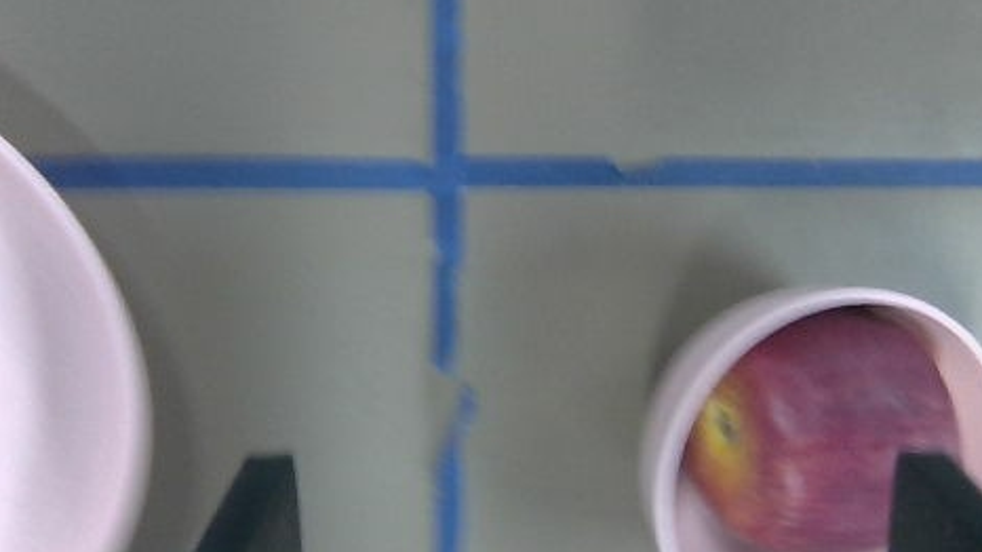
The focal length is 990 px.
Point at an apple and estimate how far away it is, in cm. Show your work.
Position in the image: (801, 432)
Endpoints: (740, 535), (912, 333)
Apparent size = sqrt((912 - 740)^2 + (535 - 333)^2) = 265 px
Actual size: about 7.9 cm
Depth = focal length * actual size / apparent size = 990 * 7.9 / 265 = 29.5 cm
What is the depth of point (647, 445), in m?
0.32
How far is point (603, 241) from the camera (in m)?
0.31
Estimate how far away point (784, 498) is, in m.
0.28
